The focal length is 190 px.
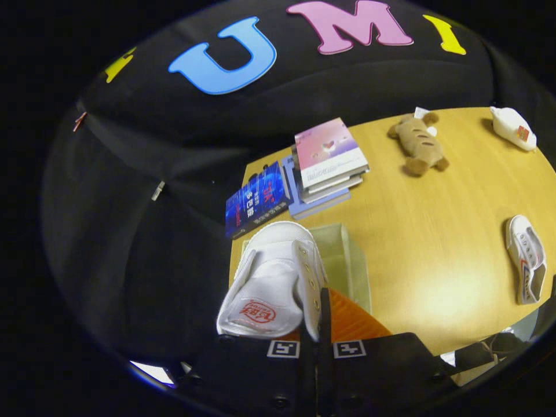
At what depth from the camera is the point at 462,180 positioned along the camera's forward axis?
29.4 centimetres

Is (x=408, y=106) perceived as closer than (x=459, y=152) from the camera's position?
No

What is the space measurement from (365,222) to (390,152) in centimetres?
25.8

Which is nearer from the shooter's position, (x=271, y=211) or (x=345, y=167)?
(x=345, y=167)

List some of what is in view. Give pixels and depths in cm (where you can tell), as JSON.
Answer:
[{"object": "white packet", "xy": [512, 127]}, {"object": "clear storage box", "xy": [345, 260]}, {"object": "blue book", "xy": [255, 200], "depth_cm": 57.1}, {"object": "white canvas shoe", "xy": [272, 278]}, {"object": "brown plush toy", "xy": [418, 143], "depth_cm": 34.6}, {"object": "wooden table", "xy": [435, 243], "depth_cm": 28.5}]

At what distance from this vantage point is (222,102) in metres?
0.567

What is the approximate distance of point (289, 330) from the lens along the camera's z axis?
3.21 inches

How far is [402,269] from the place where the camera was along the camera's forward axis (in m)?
0.307

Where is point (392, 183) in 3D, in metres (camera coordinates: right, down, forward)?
(0.283, -0.075, 0.409)

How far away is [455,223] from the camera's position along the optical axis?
0.272 metres

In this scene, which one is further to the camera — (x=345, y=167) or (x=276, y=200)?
(x=276, y=200)

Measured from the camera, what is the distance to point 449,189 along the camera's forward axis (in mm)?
310

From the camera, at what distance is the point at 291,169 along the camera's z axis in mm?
587

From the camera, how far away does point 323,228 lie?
27.5 centimetres

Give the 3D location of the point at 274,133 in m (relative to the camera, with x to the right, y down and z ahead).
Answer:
(-0.027, -0.337, 0.698)

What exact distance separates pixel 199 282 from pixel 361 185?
33.78 inches

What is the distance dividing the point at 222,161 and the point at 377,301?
2.803 feet

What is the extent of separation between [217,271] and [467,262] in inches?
40.08
